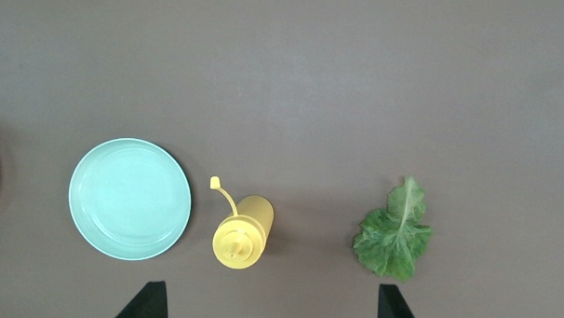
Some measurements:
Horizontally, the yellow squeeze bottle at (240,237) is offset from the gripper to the left.
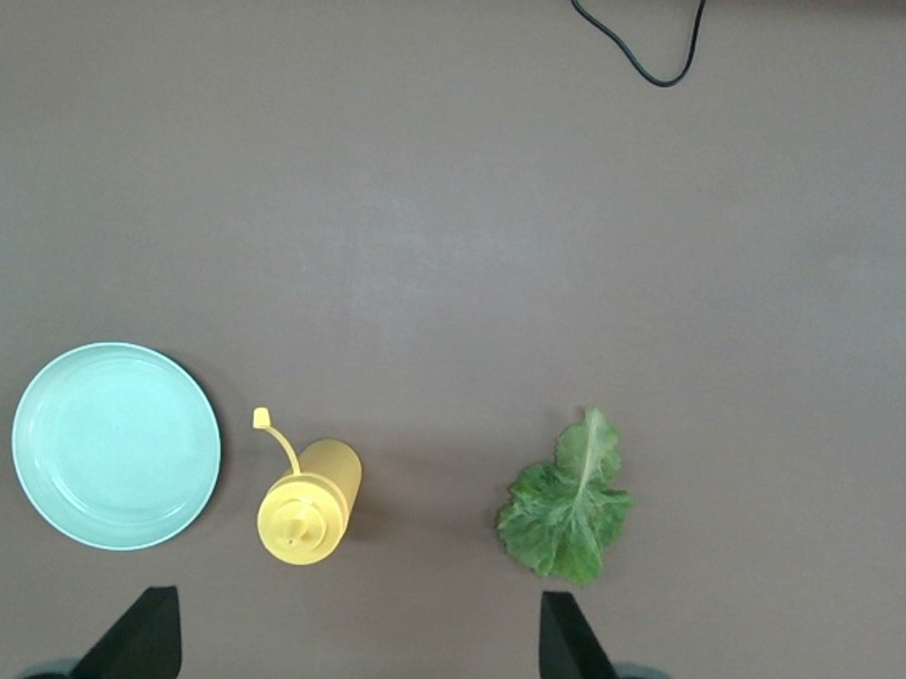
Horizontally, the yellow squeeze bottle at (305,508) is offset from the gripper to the left.
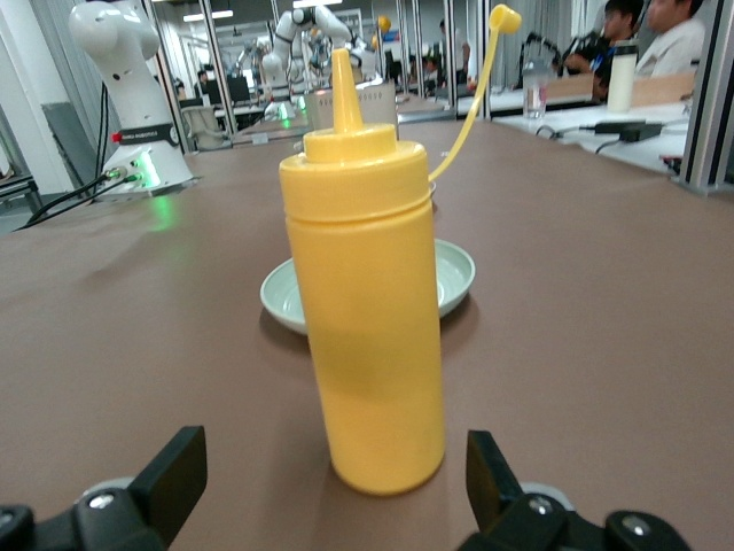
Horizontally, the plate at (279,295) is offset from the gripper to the left.
